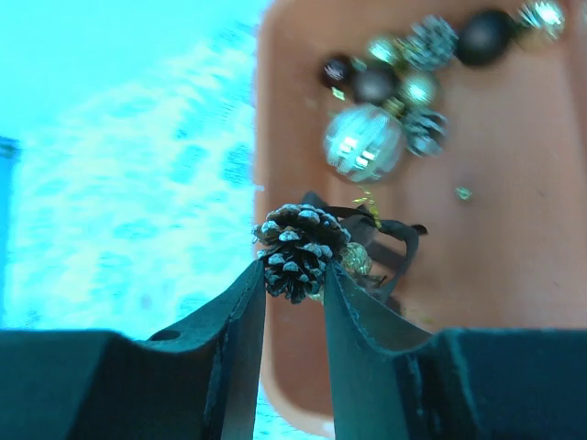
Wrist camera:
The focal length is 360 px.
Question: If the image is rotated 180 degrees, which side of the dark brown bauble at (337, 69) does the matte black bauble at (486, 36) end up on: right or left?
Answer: left

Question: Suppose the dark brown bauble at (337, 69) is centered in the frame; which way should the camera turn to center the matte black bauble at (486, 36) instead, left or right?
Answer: right

